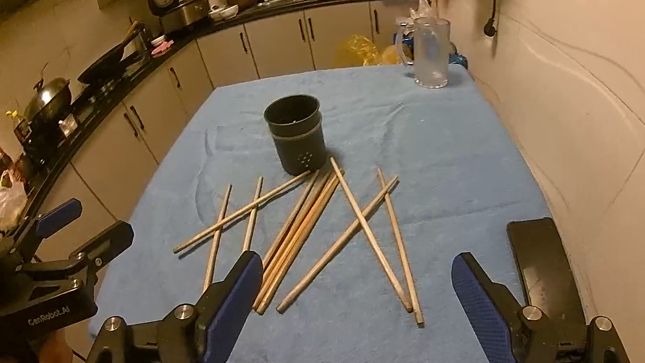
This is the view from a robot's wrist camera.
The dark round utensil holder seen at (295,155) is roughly 7.0 cm across.
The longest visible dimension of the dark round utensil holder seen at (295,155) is 11.7 cm.
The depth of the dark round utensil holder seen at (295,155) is 39.4 cm.
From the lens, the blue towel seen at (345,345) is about 24.3 cm away.
